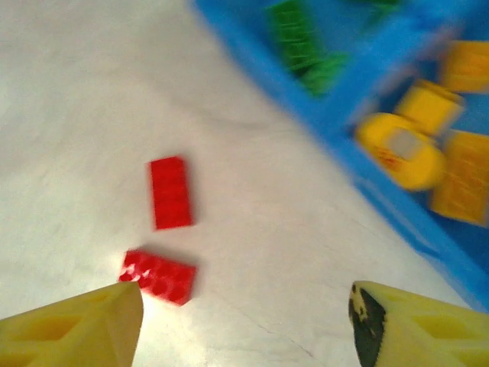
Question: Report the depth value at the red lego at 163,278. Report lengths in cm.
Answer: Seen from the camera, the red lego at 163,278 lies at a depth of 25.8 centimetres.

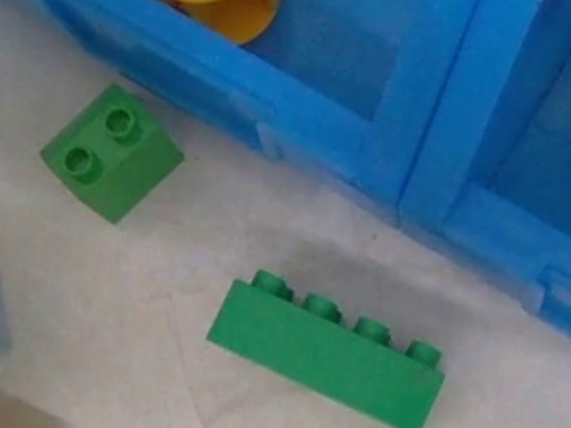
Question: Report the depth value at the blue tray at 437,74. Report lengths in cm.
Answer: Seen from the camera, the blue tray at 437,74 lies at a depth of 17.0 centimetres.

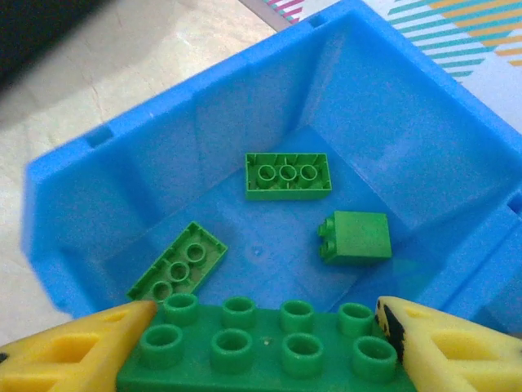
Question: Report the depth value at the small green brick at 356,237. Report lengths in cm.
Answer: Seen from the camera, the small green brick at 356,237 lies at a depth of 21.7 centimetres.

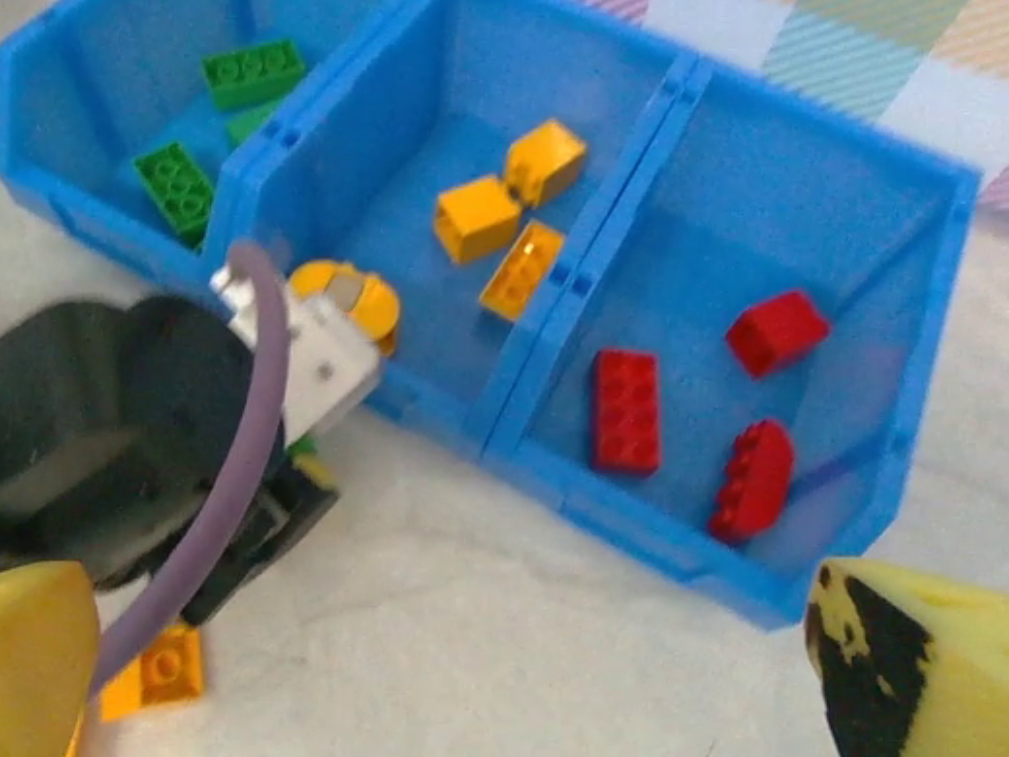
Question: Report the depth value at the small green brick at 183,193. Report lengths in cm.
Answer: Seen from the camera, the small green brick at 183,193 lies at a depth of 44.8 centimetres.

